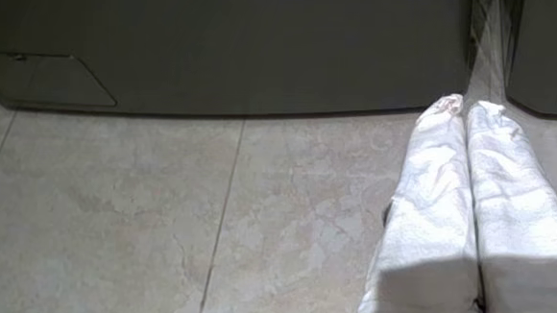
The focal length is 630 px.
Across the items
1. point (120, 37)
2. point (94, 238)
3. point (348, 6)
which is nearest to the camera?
point (348, 6)

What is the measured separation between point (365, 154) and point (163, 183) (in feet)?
0.92

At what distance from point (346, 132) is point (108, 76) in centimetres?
31.7

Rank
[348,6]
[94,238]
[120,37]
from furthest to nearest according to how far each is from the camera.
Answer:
[94,238]
[120,37]
[348,6]

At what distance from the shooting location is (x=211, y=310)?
0.80 metres

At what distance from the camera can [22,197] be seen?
95.0 centimetres

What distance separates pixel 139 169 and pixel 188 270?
176mm

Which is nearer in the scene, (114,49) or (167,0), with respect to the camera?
(167,0)

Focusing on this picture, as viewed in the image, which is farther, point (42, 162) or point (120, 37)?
point (42, 162)

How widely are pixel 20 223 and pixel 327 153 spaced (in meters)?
0.43

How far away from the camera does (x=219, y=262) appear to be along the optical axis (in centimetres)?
82.8

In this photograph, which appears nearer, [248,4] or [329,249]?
[248,4]

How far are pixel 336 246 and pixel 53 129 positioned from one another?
0.47 m

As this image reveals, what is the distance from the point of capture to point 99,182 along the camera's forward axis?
0.93 meters

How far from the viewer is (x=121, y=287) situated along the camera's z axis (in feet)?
2.77

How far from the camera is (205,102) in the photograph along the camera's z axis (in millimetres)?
895

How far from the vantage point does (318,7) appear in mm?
686

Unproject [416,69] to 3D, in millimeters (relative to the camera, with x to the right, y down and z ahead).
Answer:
(173, -111, 772)

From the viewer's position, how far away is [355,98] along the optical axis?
843mm

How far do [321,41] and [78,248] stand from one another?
42.7 centimetres

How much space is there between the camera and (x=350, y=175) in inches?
33.26

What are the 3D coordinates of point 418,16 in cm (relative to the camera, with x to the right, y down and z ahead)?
(15.6, -15.7, 68.3)

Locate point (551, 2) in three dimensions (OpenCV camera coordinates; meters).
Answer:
(0.285, -0.163, 0.615)
